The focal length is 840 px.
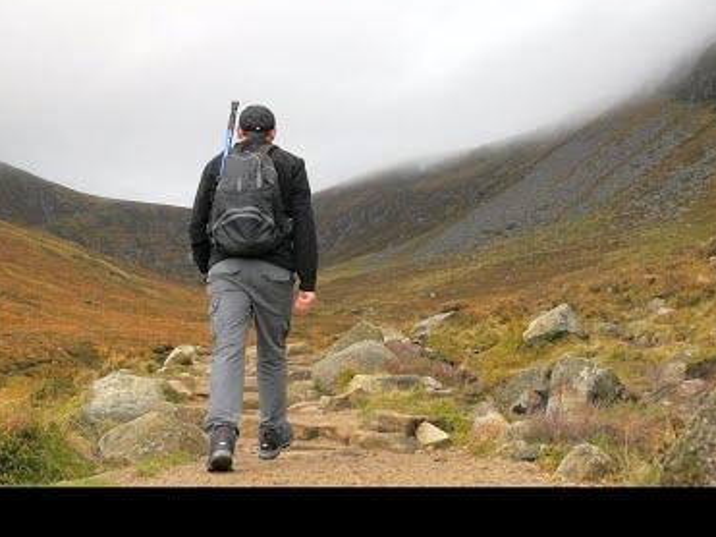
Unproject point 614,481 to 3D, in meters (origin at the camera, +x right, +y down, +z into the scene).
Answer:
(1.64, 1.37, 5.77)

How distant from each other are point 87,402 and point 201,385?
633cm

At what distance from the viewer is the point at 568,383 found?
978 cm

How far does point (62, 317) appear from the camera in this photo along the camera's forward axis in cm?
5818

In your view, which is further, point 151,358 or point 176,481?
point 151,358

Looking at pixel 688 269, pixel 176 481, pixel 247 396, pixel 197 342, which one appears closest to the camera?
pixel 176 481

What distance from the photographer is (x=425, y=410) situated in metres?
10.6

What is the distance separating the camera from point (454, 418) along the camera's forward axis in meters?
9.66

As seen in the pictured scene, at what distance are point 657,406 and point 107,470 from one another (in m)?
5.17

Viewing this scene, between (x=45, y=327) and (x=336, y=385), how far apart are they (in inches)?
1486

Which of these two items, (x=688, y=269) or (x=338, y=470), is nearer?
(x=338, y=470)

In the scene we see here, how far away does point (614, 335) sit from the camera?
49.7 feet

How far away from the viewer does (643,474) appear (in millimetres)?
5508

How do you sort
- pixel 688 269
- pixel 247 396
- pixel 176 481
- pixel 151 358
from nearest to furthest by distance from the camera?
pixel 176 481, pixel 247 396, pixel 688 269, pixel 151 358

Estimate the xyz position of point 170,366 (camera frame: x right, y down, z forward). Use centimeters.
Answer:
(-514, 268, 2286)

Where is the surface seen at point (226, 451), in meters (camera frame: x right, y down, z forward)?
(-0.97, 1.35, 6.24)

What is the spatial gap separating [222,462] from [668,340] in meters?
9.00

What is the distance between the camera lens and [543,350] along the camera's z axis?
49.4 feet

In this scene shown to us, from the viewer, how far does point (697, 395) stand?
869 centimetres

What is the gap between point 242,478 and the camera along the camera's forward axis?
6235 mm

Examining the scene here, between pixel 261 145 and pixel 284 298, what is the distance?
1.17 meters

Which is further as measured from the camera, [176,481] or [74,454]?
[74,454]

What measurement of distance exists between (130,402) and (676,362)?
663 cm
